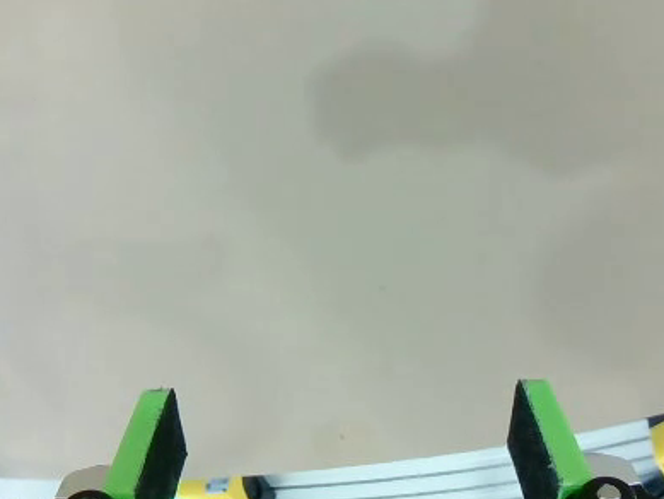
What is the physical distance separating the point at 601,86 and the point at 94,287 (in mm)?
296

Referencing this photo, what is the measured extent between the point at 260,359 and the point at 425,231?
13.2 centimetres

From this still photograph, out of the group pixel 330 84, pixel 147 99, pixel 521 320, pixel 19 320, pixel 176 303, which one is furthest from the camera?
pixel 19 320

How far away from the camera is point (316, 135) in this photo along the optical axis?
0.272 m

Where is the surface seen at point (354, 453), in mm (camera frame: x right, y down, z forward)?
(14, 132, 386)

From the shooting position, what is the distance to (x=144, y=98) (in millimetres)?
280

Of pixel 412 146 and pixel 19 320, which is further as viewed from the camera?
pixel 19 320

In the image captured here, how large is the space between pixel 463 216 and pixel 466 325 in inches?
2.54

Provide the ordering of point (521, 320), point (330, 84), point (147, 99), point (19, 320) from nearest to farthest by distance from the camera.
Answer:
point (330, 84) < point (147, 99) < point (521, 320) < point (19, 320)

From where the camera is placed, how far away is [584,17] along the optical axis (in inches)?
8.56

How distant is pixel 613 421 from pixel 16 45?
38.7cm

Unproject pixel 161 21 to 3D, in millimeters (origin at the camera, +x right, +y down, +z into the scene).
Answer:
(-76, -101, 256)

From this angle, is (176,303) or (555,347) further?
(176,303)

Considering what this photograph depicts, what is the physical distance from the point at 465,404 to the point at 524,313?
73 mm

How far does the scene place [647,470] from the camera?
53.1 centimetres

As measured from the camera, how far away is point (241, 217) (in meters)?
0.304

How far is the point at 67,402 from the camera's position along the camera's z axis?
43.3cm

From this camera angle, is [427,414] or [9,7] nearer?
[9,7]

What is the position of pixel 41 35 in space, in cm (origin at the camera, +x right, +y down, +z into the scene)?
(-14.4, -10.5, 27.1)

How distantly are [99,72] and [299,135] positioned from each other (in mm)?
103

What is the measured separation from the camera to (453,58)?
0.785 feet

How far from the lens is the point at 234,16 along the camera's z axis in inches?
9.78

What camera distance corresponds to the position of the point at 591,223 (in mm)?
265
